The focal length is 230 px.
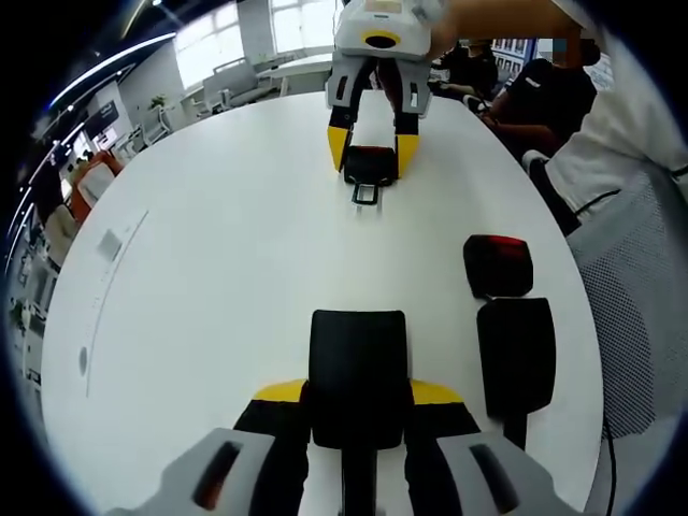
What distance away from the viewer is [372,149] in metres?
0.207

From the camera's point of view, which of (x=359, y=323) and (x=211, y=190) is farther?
(x=211, y=190)

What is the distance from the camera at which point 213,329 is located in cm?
14.2

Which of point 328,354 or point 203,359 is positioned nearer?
point 328,354

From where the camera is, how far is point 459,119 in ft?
1.104

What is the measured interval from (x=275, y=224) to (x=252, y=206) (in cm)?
4.2

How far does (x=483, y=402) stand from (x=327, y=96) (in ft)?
0.942

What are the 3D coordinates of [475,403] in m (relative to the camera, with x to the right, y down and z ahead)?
(0.076, 0.081, 0.113)

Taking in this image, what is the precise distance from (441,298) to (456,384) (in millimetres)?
60

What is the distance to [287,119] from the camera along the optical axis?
33.7 cm

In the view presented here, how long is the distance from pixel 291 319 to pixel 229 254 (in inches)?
3.43

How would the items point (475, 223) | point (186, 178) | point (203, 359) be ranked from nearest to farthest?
point (203, 359) → point (475, 223) → point (186, 178)

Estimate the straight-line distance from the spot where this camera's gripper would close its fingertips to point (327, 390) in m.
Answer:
0.027

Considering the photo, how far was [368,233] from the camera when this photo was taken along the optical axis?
0.182 metres

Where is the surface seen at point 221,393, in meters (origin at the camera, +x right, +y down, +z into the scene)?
(-0.088, 0.079, 0.118)

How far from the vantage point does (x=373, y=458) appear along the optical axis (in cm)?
8.1

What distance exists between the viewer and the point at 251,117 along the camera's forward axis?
1.244 feet

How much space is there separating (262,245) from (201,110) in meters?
3.419

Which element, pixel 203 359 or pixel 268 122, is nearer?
pixel 203 359

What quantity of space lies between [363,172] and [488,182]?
0.506 feet

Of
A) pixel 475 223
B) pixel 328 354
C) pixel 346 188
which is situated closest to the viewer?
pixel 328 354

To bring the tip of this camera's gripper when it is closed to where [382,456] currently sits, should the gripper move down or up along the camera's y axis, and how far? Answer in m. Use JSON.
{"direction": "down", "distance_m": 0.045}

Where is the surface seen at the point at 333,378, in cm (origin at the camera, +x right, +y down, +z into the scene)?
(-1.0, 4.7, 9.7)

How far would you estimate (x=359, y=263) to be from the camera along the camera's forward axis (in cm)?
16.8

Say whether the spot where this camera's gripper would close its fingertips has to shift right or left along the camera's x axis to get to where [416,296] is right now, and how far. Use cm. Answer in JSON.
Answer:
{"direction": "right", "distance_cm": 3.9}

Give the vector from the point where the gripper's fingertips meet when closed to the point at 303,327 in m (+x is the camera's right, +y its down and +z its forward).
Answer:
(-0.037, -0.024, 0.028)

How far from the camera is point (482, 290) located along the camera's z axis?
0.452ft
